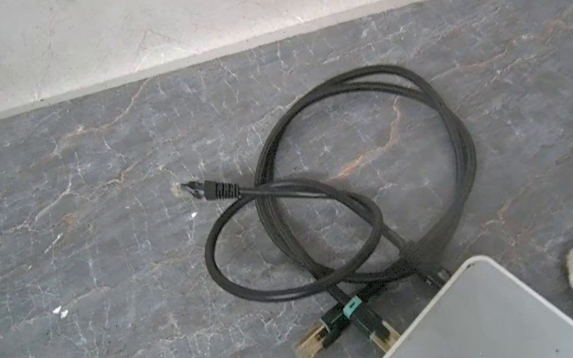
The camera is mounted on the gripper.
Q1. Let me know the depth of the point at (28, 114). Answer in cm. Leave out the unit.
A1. 44.6

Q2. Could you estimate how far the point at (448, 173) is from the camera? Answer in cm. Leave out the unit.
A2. 27.4

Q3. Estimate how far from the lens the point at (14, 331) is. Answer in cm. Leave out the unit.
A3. 30.5

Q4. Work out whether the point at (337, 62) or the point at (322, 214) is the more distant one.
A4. point at (337, 62)

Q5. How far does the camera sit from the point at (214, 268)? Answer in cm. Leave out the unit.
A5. 24.9

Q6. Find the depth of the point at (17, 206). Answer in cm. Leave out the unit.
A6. 37.7

